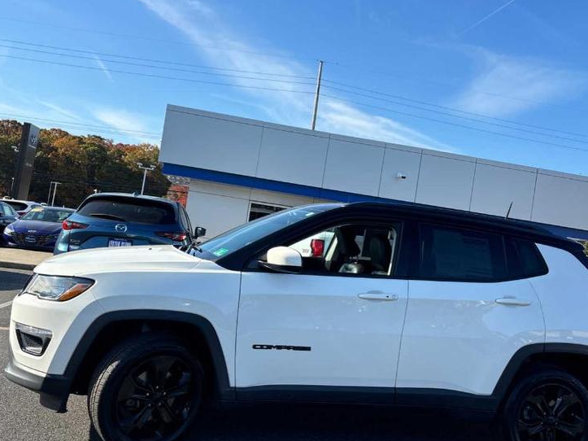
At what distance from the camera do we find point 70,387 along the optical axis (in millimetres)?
2977

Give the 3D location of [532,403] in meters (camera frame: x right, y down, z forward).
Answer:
(1.73, 1.32, 3.65)

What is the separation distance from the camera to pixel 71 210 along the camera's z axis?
46.9 feet

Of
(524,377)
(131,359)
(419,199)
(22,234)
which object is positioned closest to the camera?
(131,359)

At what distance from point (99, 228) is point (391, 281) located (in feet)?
14.8

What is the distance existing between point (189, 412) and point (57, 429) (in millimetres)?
957

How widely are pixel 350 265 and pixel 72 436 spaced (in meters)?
2.19

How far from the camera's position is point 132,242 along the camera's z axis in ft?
21.2

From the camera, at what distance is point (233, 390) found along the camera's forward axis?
3.10 meters

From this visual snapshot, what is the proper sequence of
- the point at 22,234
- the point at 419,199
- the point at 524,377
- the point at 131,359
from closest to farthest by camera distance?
the point at 131,359, the point at 524,377, the point at 22,234, the point at 419,199

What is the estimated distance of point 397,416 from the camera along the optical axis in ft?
11.7

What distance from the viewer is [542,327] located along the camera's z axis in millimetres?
3581

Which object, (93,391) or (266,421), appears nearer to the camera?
(93,391)

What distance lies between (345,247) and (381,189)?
17.4 m

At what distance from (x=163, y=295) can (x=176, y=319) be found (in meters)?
0.17

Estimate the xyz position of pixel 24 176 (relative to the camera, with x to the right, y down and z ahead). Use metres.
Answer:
(-17.13, -2.77, 30.56)

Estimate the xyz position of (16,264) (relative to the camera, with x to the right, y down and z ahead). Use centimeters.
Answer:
(-600, 96, 1044)

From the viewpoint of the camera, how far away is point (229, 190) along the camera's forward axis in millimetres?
20262

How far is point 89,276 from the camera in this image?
298cm

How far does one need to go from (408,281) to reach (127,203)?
15.3 feet

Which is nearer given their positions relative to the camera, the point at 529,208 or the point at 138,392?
the point at 138,392

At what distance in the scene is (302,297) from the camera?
3.17 m

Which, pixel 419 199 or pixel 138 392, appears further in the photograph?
pixel 419 199
